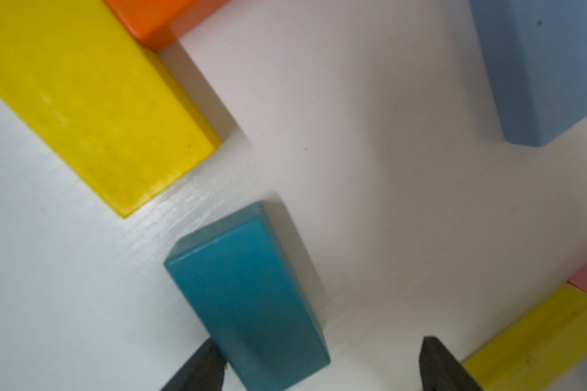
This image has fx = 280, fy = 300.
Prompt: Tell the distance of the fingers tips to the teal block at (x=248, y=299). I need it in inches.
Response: Approximately 1.2 in.

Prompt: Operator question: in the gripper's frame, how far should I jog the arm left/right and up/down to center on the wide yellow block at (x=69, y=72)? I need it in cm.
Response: 5.9 cm to the left / 8.4 cm up.

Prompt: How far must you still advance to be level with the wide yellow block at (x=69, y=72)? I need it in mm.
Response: Approximately 7 mm.

